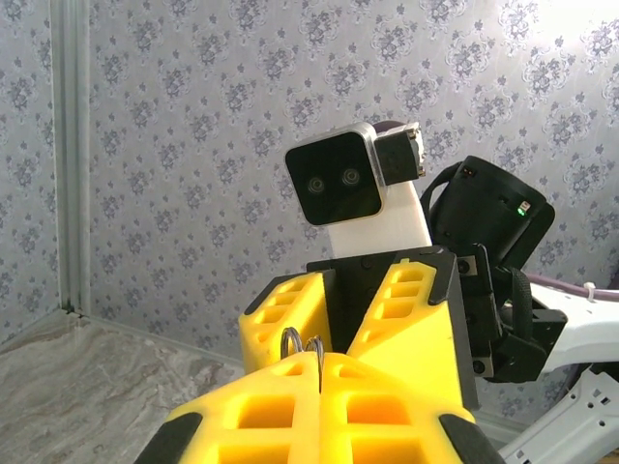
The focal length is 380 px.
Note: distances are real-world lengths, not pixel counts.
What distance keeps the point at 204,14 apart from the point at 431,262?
629 millimetres

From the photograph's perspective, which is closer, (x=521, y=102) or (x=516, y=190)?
(x=516, y=190)

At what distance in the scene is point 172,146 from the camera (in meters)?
0.693

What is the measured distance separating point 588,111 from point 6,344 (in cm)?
104.0

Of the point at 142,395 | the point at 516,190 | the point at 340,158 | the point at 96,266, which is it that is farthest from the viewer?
the point at 96,266

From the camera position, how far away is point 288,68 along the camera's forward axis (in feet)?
2.020

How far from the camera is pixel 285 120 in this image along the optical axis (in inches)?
25.34

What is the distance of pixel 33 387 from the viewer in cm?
60.0

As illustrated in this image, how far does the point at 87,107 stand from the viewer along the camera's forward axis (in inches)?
27.33

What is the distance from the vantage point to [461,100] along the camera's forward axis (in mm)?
588

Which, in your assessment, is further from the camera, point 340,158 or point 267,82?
point 267,82

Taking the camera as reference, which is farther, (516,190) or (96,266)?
(96,266)

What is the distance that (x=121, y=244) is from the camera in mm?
781

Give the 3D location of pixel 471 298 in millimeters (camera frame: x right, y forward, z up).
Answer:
(74, 179, -31)

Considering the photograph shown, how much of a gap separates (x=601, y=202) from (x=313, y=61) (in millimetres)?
514

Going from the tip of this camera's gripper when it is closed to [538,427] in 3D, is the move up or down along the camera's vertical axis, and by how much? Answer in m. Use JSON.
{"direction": "down", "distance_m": 0.180}

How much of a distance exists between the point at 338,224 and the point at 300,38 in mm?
509

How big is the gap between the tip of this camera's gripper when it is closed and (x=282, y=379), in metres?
0.019

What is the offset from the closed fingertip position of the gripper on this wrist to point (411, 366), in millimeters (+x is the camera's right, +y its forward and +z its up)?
(27, 17, -4)

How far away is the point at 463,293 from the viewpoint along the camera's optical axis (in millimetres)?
180

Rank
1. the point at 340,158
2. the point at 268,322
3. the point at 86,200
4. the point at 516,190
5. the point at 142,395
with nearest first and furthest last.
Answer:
the point at 268,322 → the point at 340,158 → the point at 516,190 → the point at 142,395 → the point at 86,200

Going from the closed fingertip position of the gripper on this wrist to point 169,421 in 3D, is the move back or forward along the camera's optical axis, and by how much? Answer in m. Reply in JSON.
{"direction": "back", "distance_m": 0.031}

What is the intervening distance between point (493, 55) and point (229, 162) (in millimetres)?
460

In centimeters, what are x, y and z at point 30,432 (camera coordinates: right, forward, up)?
(-40.1, 53.1, -28.3)

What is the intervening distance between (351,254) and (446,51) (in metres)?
0.507

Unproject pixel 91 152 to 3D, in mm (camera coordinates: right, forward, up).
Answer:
(-429, 724, 155)

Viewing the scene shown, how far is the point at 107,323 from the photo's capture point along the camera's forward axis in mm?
797
